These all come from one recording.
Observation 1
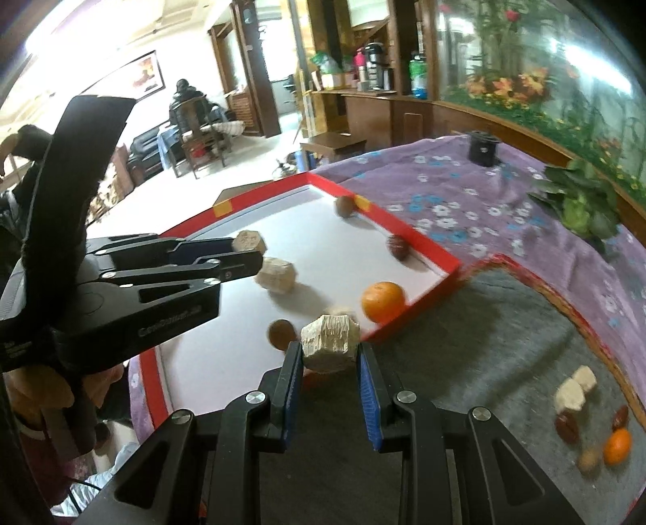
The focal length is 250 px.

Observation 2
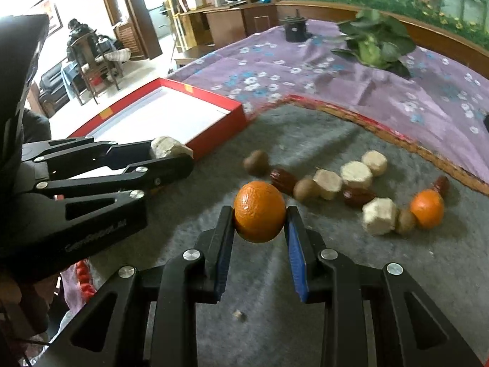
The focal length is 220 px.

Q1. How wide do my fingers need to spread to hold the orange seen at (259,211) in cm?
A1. 2.7 centimeters, roughly.

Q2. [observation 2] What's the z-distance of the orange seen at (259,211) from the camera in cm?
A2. It's about 10.4 centimeters away.

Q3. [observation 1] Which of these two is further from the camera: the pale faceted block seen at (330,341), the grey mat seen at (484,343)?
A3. It's the grey mat.

